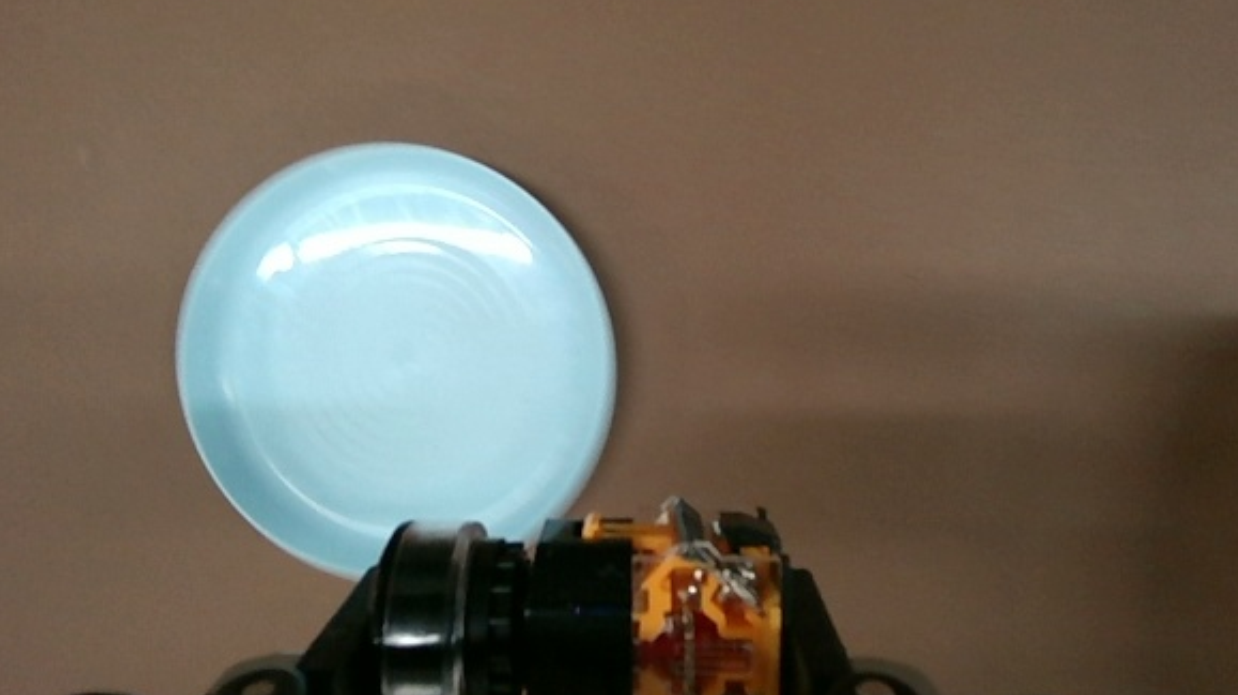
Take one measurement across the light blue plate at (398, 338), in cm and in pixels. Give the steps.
Physical size ≈ 18.4 cm
Opposite edges: (180, 395), (605, 309)
Apparent size = sqrt((605 - 180)^2 + (395 - 309)^2) = 434 px
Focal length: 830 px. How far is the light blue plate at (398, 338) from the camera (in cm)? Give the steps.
Depth = focal length * physical size / apparent size = 830 * 18.4 / 434 = 35.2 cm
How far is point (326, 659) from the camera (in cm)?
12.3
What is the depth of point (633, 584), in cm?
13.5
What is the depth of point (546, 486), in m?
0.35
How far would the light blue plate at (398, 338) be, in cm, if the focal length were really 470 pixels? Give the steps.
Depth = focal length * physical size / apparent size = 470 * 18.4 / 434 = 19.9 cm
